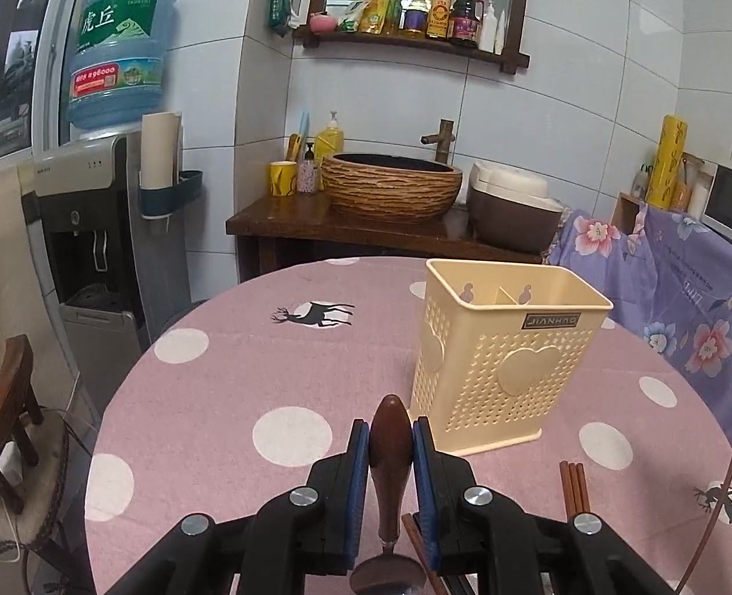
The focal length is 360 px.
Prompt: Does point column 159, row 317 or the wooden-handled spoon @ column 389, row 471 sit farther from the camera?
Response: point column 159, row 317

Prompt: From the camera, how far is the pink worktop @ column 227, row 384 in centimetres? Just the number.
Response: 34.0

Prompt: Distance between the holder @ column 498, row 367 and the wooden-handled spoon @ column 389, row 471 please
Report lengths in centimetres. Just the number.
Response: 15.1

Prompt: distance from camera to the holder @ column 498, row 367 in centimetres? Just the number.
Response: 23.3

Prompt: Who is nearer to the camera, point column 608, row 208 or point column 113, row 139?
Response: point column 113, row 139

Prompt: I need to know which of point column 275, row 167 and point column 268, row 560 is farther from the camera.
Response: point column 275, row 167

